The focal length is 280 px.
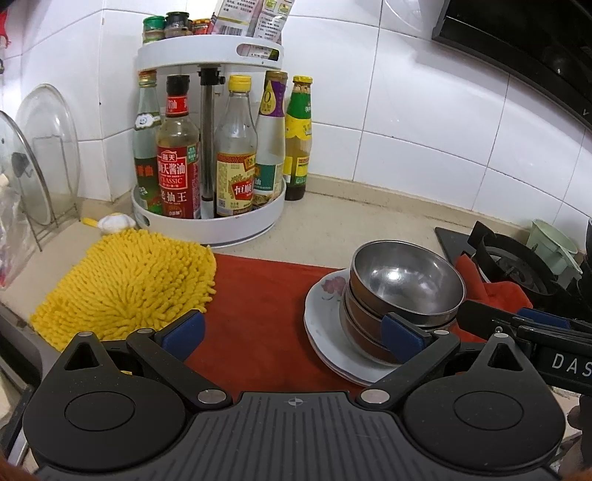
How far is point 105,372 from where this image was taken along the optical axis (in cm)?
6.0

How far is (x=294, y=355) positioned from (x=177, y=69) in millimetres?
428

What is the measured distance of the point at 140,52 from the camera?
0.28m

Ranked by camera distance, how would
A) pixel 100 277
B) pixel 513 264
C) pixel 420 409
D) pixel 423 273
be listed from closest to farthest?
pixel 420 409 < pixel 423 273 < pixel 100 277 < pixel 513 264

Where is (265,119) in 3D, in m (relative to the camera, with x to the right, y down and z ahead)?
(-0.044, -0.199, 0.389)

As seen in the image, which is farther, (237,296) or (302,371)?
(237,296)

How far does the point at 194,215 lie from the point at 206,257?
73mm

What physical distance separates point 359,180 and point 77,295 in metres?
0.61

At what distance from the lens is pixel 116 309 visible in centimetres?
28.4

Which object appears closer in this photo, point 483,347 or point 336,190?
point 483,347

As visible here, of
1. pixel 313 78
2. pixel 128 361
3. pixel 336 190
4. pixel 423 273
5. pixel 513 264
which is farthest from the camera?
pixel 336 190

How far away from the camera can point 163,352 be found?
0.260 ft

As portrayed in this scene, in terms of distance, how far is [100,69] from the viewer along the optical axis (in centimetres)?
30.4

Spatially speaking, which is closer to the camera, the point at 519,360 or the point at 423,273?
the point at 519,360

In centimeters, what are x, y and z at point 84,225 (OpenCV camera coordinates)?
(-43.0, -4.9, 44.1)

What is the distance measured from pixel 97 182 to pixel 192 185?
0.24 metres

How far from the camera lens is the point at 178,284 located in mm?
331

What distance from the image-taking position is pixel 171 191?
1.191 ft

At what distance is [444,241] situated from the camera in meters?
0.53

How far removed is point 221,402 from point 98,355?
0.05 metres

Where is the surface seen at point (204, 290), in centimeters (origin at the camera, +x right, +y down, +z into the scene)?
(-11.4, 5.2, 33.3)

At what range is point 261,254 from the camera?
1.414 feet

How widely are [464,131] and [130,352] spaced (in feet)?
2.25
